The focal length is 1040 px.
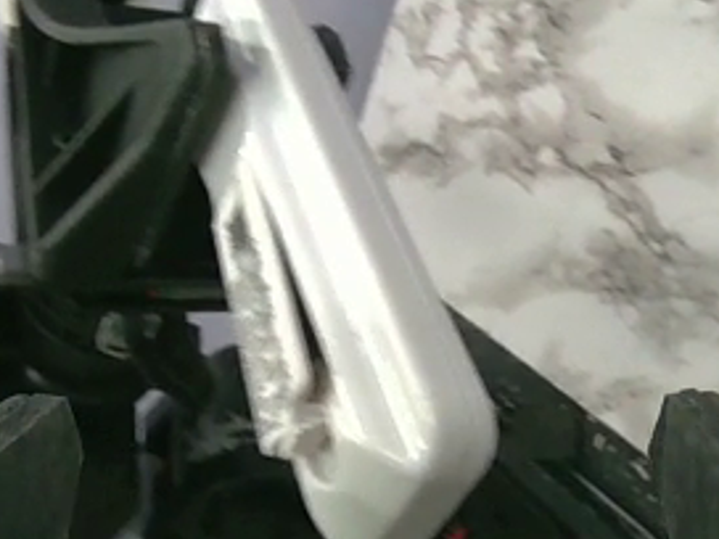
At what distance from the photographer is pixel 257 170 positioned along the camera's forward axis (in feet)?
0.667

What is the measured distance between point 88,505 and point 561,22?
0.991 feet

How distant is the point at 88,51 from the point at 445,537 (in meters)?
0.296

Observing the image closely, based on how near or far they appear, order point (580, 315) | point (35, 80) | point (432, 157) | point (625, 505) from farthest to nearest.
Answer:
point (432, 157) > point (580, 315) > point (625, 505) > point (35, 80)

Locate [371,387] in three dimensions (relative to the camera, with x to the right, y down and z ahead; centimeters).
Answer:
(0.2, 1.9, 17.0)

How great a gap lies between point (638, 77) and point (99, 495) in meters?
0.272

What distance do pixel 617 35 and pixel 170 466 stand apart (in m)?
0.262

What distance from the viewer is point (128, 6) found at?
1.039ft

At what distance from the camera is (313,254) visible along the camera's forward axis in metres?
0.186

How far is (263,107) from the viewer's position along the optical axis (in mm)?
207

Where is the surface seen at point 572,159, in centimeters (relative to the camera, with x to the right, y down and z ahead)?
(9.6, -4.9, 46.3)

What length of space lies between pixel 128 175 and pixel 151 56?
26mm

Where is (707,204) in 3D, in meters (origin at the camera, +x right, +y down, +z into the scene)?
(0.129, -0.024, 0.379)

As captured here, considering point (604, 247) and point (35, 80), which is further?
point (604, 247)

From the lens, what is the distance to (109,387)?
0.357 m

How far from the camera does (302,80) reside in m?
0.206

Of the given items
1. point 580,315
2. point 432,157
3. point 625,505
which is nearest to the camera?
point 625,505

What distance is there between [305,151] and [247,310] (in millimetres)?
32

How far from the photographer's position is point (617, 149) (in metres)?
0.434

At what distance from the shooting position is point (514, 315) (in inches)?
18.99

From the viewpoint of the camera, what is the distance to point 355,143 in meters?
0.197

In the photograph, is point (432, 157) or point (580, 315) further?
point (432, 157)

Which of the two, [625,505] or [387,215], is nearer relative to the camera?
[387,215]
